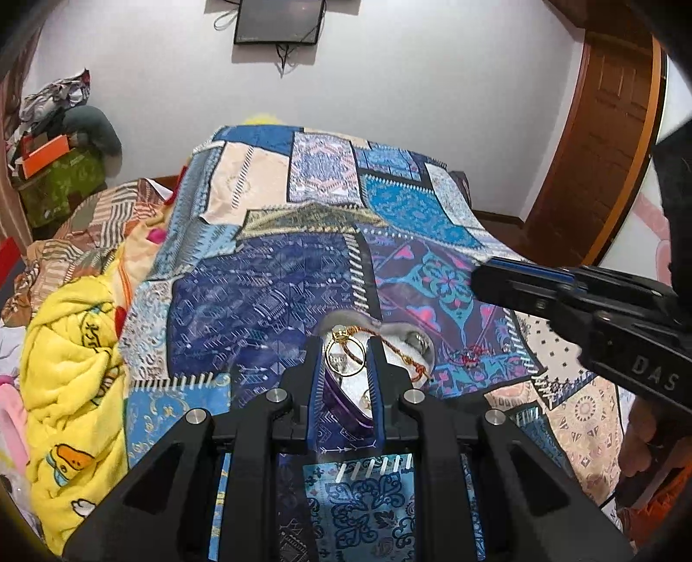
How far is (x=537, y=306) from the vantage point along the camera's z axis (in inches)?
3.49

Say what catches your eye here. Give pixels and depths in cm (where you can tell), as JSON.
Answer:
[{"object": "purple heart-shaped jewelry box", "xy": [346, 407], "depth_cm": 16.4}, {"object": "yellow blanket", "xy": [69, 346]}, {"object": "gold ring", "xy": [345, 358]}, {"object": "patchwork bedspread", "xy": [268, 294], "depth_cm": 24.7}, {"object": "wooden door", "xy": [606, 142]}, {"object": "braided bracelet", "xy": [400, 352]}]

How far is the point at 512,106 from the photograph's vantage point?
1.238 m

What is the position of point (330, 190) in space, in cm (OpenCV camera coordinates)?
(-3.5, -20.4, 57.2)

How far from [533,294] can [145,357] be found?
314 millimetres

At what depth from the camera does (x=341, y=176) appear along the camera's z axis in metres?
0.608

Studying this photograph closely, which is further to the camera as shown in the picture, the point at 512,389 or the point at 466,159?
the point at 466,159

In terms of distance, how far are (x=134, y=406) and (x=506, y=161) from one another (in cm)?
220.8

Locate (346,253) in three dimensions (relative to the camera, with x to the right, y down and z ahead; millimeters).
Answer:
(1, -31, 295)

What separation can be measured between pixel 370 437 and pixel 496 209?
2.206 m

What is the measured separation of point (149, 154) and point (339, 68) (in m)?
1.127

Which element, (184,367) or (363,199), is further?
(363,199)

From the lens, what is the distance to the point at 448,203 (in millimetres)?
680

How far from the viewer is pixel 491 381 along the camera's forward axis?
0.757ft

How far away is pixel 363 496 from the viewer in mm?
131

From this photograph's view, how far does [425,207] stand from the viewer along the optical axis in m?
0.627

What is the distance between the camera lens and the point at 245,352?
20.1cm

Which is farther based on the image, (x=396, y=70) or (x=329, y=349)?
(x=396, y=70)
